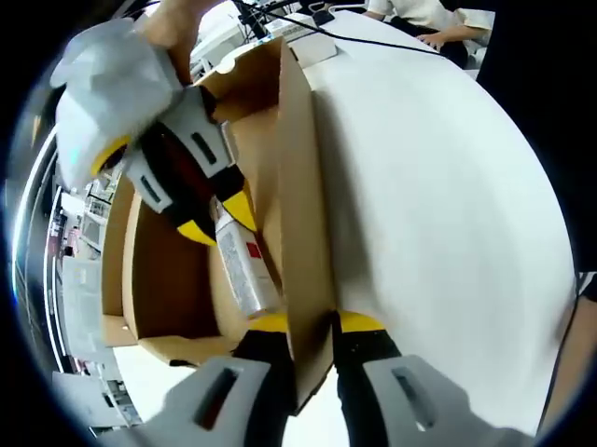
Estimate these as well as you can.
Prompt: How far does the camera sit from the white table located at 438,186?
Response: about 14.0 cm

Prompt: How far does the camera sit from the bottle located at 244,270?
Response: about 15.2 cm

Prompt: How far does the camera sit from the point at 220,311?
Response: about 18.3 cm

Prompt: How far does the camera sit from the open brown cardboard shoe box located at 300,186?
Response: about 11.0 cm

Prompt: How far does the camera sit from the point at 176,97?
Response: about 7.7 cm

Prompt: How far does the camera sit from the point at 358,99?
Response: about 19.0 cm

